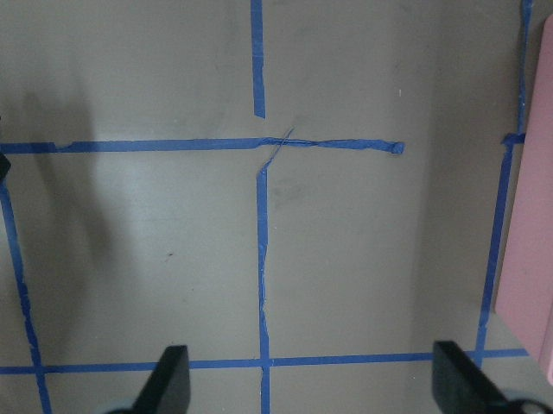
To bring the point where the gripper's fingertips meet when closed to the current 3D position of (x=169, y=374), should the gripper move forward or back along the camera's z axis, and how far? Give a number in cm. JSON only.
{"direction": "back", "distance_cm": 3.7}

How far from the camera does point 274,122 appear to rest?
1.225ft

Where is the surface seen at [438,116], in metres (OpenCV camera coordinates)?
(0.150, -0.085, 0.377)

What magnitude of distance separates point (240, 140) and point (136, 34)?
0.127m

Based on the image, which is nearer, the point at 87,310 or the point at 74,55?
the point at 74,55

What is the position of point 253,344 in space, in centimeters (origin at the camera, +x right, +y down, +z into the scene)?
(-2.7, 14.8, 43.3)

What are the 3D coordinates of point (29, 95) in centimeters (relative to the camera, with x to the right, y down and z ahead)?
(-22.3, -10.0, 35.8)

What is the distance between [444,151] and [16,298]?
1.482ft

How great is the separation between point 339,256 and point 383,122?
0.139 metres

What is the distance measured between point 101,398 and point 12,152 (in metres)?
0.279

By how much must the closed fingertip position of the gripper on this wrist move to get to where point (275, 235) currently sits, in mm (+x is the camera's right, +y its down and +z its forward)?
(-15, -29, 242)

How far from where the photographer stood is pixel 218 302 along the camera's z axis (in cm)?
41.8

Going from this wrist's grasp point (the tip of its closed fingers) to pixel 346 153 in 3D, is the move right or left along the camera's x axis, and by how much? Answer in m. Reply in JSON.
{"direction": "right", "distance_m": 0.053}

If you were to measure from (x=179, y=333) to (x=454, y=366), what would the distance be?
34.9cm

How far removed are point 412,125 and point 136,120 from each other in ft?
0.840

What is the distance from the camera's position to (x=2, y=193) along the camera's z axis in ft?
1.247

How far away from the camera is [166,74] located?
1.177ft

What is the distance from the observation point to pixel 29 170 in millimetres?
375

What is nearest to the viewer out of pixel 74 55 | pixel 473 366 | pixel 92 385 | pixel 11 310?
pixel 473 366

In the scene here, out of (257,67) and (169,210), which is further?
(169,210)

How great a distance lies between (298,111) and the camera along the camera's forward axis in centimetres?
37.1

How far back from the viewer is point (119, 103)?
14.33 inches

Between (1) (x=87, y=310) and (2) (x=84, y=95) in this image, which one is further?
(1) (x=87, y=310)

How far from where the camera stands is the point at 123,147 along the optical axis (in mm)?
373

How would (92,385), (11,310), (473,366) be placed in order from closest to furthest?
(473,366)
(11,310)
(92,385)

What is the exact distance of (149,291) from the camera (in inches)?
16.24

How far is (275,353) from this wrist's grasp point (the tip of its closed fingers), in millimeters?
294
